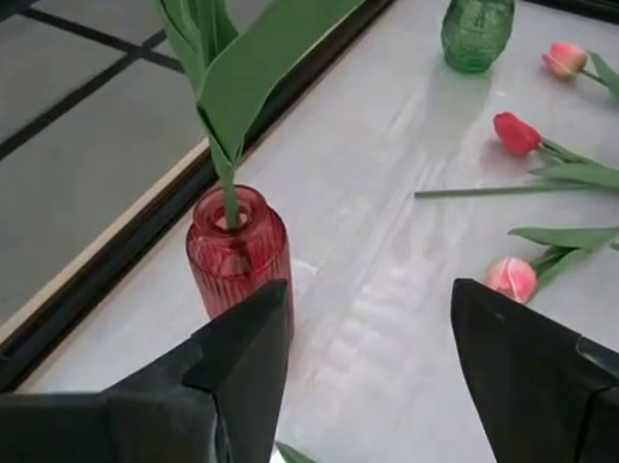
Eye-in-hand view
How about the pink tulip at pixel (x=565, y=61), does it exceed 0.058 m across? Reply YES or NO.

NO

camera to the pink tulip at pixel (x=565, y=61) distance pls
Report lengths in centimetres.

Roughly 50.4 cm.

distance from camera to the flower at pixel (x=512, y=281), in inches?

12.2 in from the camera.

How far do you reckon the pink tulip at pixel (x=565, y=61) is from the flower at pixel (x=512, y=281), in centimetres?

Close to 32.4 cm.

